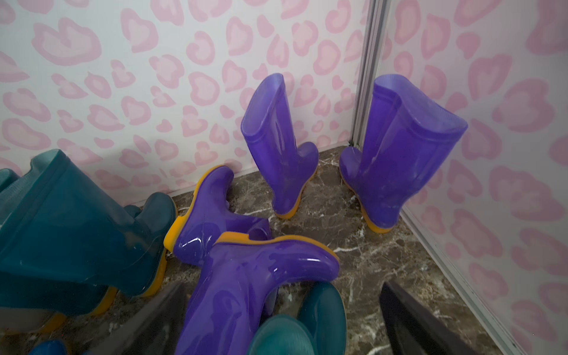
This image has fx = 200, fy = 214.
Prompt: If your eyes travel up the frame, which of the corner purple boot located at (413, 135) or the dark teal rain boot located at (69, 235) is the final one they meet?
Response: the corner purple boot

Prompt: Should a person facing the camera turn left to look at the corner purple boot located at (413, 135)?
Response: yes

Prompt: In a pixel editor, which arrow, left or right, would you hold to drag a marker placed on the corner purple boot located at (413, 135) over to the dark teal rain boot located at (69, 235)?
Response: left

